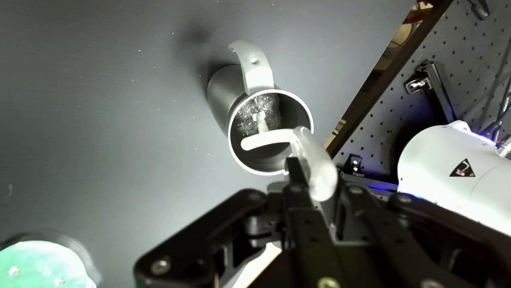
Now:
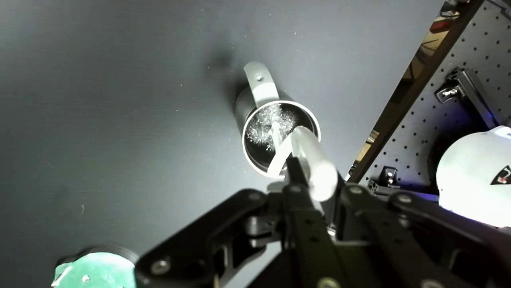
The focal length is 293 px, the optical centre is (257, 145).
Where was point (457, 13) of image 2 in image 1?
[429, 5]
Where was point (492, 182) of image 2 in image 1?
[450, 174]
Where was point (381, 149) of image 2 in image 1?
[348, 137]
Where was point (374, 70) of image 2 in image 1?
[350, 55]
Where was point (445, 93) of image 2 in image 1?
[413, 85]
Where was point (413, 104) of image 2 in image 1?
[383, 93]
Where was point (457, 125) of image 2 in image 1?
[420, 117]
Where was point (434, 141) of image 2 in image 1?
[398, 131]
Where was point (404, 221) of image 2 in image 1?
on the gripper
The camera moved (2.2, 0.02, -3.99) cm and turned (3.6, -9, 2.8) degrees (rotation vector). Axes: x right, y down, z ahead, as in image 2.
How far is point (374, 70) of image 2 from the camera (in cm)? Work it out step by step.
Same point in image 1: (350, 55)
Lens distortion: small
Without the rotation = (350, 55) rotated by (-3.6, 9, -2.8) degrees = (397, 64)
Shift in x = 397 - 374 = 23 px
Pixels from centre = 397 - 257 = 140 px
Depth = (focal length * move right - pixels from centre * move ahead) / shift = (293 * 2.2 - 140 * (-3.99)) / 23 = (644.6 - (-558.6)) / 23 = 1203.2 / 23 = 52.3 cm
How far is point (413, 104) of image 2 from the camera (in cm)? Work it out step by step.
Same point in image 1: (383, 93)
Lens distortion: small
Without the rotation = (383, 93) rotated by (-3.6, 9, -2.8) degrees = (438, 101)
Shift in x = 438 - 413 = 25 px
Pixels from centre = 438 - 257 = 181 px
Depth = (focal length * move right - pixels from centre * move ahead) / shift = (293 * 2.2 - 181 * (-3.99)) / 25 = (644.6 - (-722.19)) / 25 = 1366.79 / 25 = 54.7 cm
